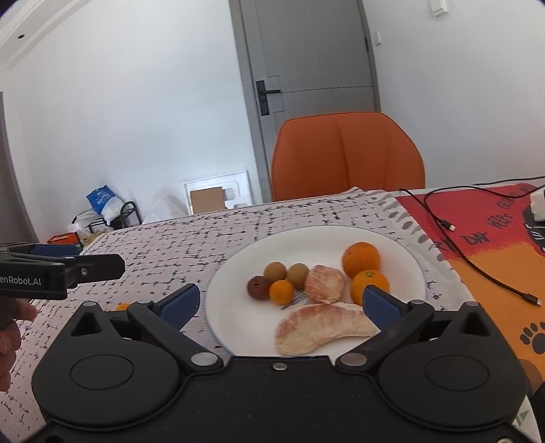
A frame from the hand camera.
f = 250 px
Operator: Who's closer to the camera, pixel column 153, row 413 or pixel column 247, row 242?
Robot: Pixel column 153, row 413
Operator: What is the distance between the camera and pixel column 352, row 90?
Robot: Roughly 1.448 meters
Operator: Give me the depth of pixel column 379, row 104.
Robot: Roughly 1.472 meters
